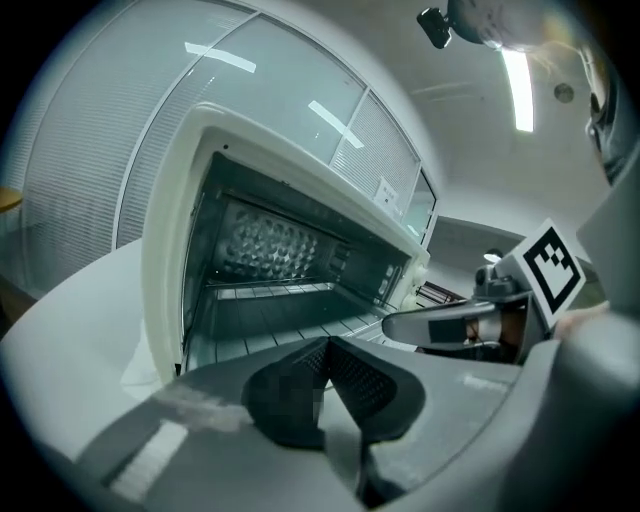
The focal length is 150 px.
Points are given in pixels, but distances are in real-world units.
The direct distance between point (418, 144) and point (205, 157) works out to 228 centimeters.
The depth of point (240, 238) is 30 centimeters.
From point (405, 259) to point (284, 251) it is 28 centimeters.
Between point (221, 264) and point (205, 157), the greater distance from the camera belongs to point (221, 264).
